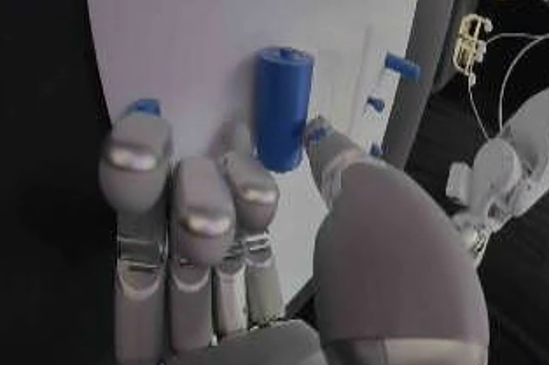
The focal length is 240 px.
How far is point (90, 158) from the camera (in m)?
0.09
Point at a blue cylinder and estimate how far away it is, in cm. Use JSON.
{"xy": [284, 75], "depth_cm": 12.0}
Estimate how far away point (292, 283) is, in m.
0.33
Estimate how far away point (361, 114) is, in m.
0.27
